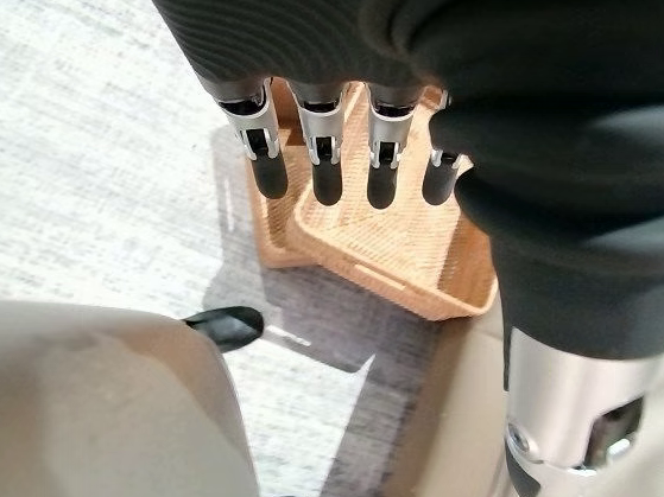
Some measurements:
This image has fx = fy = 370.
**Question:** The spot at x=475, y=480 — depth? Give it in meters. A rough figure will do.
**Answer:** 0.40

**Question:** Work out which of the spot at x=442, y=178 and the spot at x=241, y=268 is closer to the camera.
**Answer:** spot at x=442, y=178

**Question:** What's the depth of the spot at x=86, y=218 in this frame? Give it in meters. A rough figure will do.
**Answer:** 0.57

